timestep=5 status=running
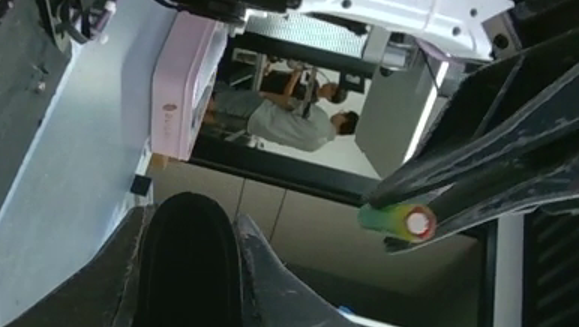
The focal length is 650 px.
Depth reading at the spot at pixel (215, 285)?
~9.8 cm.

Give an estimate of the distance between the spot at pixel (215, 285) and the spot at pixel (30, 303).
~51.7 cm.

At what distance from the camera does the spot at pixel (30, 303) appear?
~55.4 cm.

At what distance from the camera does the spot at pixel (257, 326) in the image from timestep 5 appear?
~9.2 cm.

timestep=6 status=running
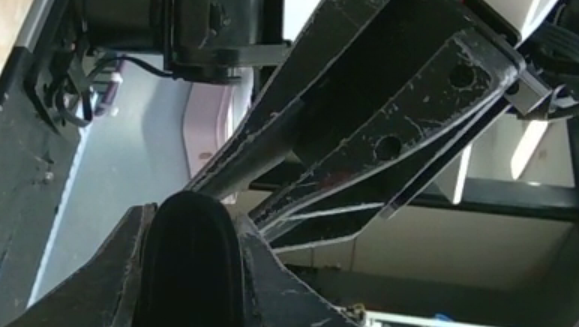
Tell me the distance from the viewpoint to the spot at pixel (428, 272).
~487.0 cm.

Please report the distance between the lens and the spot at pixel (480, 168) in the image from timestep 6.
~479.3 cm.

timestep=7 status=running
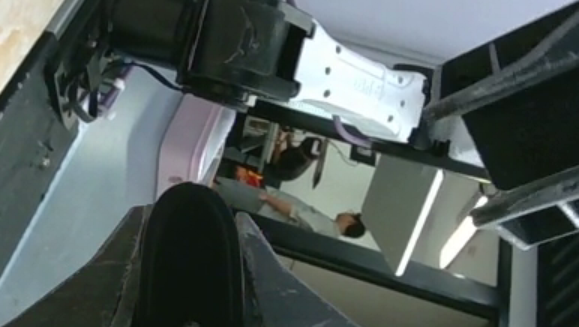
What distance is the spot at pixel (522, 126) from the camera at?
~28.3 cm.

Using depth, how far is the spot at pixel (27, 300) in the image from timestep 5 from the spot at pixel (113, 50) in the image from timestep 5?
~25.0 cm.

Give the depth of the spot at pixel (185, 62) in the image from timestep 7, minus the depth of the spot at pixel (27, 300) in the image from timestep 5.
-7.9 cm.

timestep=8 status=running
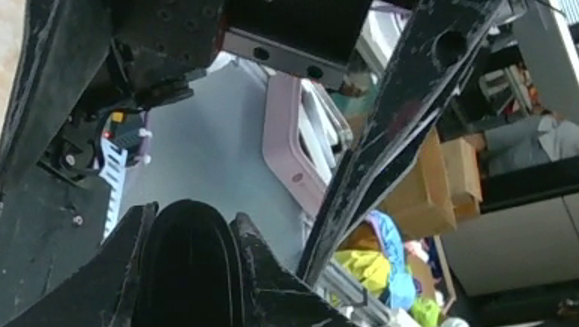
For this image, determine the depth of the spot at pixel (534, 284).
~480.5 cm.

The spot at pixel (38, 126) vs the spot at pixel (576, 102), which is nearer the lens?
The spot at pixel (38, 126).

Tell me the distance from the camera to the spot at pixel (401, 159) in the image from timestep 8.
~19.5 cm.

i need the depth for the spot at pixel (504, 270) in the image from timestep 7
~485.1 cm.

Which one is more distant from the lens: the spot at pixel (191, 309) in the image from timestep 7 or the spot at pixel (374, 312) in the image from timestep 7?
The spot at pixel (374, 312) in the image from timestep 7.

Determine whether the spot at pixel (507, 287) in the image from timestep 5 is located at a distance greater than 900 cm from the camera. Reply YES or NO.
NO.

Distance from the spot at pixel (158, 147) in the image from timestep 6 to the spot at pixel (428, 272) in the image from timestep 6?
~435.0 cm.

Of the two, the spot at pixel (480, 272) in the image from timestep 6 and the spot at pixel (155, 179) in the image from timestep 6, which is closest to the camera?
The spot at pixel (155, 179) in the image from timestep 6.

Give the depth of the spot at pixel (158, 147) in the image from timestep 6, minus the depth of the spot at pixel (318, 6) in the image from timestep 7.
-11.2 cm.

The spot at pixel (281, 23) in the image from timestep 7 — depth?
~45.5 cm.

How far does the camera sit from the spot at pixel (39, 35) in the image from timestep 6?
~41.1 cm.

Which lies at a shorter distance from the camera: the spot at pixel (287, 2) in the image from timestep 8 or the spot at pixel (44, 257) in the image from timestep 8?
The spot at pixel (287, 2) in the image from timestep 8.

